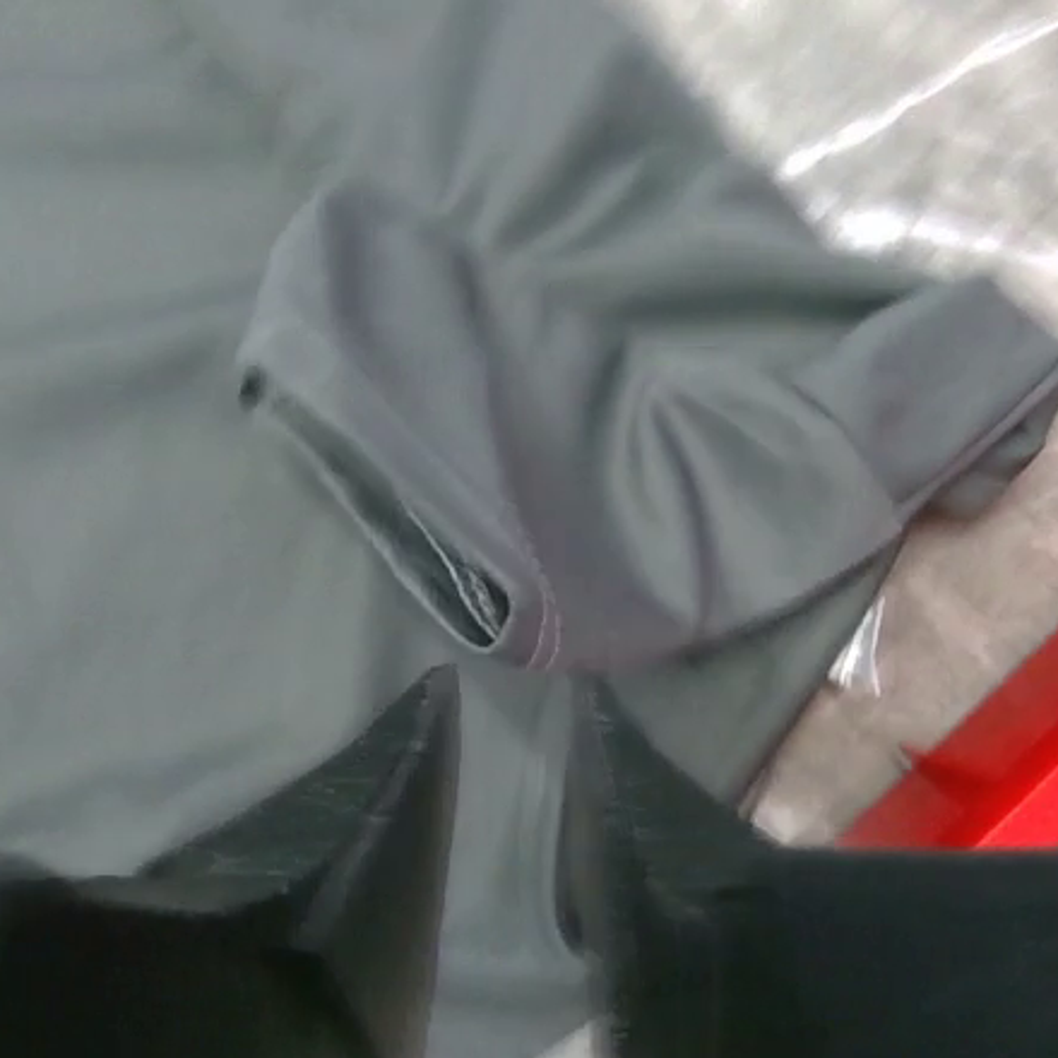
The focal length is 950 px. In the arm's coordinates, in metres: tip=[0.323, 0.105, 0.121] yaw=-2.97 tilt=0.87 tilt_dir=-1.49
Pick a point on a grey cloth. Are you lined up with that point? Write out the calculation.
Grey cloth: pixel (587, 421)
Where the gripper would land, going straight down: (494, 646)
Offset right in the picture ≈ 0.027 m
Offset up in the picture ≈ 0.058 m
Picture right, in the arm's axes = (cos(yaw), sin(yaw)) = (cos(-2.97), sin(-2.97)) = (-0.985, -0.171)
Picture up, in the arm's axes = (-sin(yaw), cos(yaw)) = (0.171, -0.985)
Move = offset right * picture right + offset up * picture up = 0.027 * (-0.985, -0.171) + 0.058 * (0.171, -0.985) = (-0.017, -0.062) m
New position = tip + move = (0.323, 0.105) + (-0.017, -0.062) = (0.306, 0.043) m
Distance to move = sqrt((-0.017)^2 + (-0.062)^2) = 0.064 m
Lined up (within 0.02 m)? 0.064 >= 0.02, so no
